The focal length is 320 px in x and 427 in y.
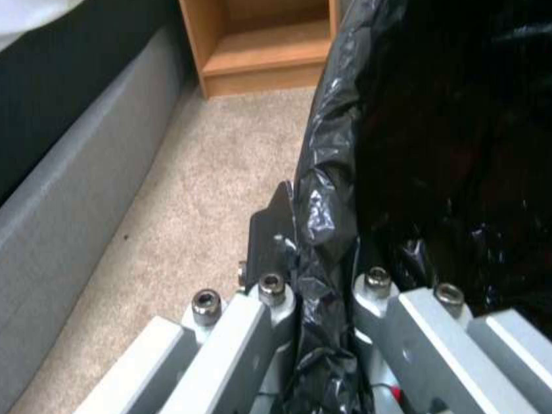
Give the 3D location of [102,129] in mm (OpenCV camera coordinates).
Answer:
(-341, -114, 606)

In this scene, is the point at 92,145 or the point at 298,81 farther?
the point at 298,81

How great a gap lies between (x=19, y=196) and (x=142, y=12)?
43.4 centimetres

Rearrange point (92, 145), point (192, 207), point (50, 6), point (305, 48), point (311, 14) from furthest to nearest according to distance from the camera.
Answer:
point (311, 14) → point (305, 48) → point (192, 207) → point (92, 145) → point (50, 6)

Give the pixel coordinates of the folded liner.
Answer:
(445, 133)

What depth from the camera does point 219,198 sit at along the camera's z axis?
0.675m

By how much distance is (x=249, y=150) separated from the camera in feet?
2.499

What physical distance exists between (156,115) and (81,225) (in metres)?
0.318

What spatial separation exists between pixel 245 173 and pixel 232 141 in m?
0.116

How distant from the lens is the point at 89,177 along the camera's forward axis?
580mm

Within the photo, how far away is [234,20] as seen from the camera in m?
1.108

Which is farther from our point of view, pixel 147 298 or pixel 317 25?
pixel 317 25

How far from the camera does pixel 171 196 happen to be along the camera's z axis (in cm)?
71.0

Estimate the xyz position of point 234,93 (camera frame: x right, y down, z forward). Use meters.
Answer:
(-0.123, -0.252, 0.942)

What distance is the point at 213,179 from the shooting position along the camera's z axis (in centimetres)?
71.9

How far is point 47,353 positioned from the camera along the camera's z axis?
51.5 centimetres

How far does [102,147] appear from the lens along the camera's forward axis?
609mm

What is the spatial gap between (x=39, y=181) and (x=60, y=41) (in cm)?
18.5
